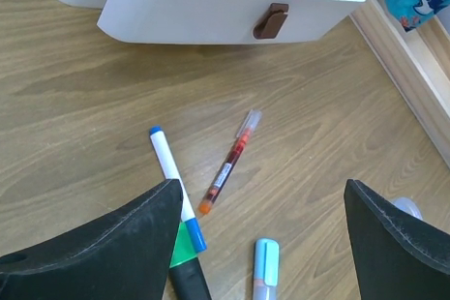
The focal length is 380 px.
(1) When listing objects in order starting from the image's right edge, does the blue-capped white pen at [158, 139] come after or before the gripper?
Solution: after
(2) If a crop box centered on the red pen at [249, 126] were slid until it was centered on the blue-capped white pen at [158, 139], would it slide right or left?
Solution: left
